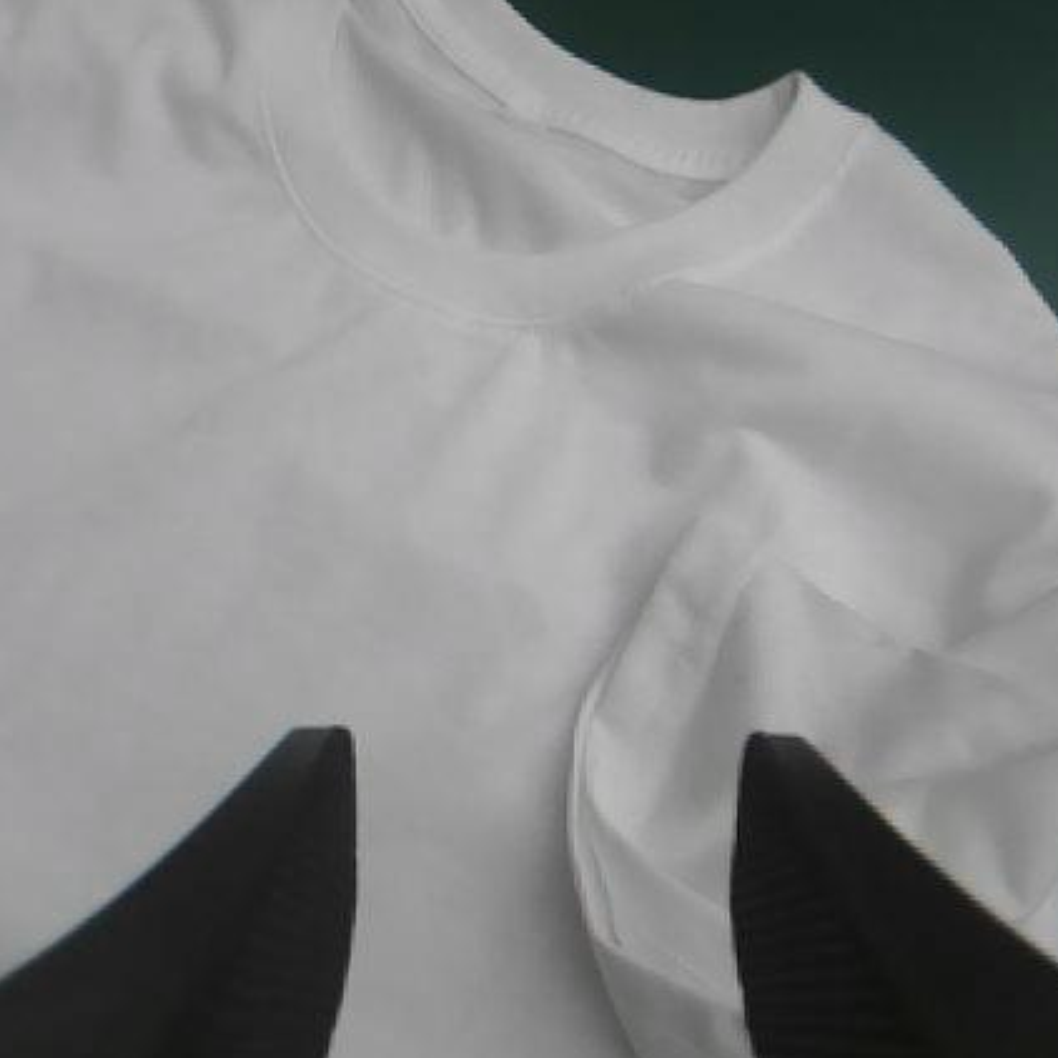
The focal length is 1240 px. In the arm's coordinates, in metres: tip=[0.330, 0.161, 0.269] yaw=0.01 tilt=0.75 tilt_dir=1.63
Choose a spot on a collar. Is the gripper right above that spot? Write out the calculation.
Collar: pixel (585, 279)
Going straight down, the gripper lands at: (563, 921)
Error right in the picture ≈ 0.005 m
Error up in the picture ≈ 0.168 m
Picture right, in the arm's axes = (cos(yaw), sin(yaw)) = (cos(0.01), sin(0.01)) = (1.000, 0.010)
Picture up, in the arm's axes = (-sin(yaw), cos(yaw)) = (-0.010, 1.000)
Move = error right · picture right + error up · picture up = 0.005 · (1.000, 0.010) + 0.168 · (-0.010, 1.000) = (0.003, 0.168) m
Goal = tip + move = (0.330, 0.161) + (0.003, 0.168) = (0.333, 0.329) m
Distance to move = √(0.003² + 0.168²) = 0.168 m
Lined up (within 0.02 m)? 0.168 ≥ 0.02, so no
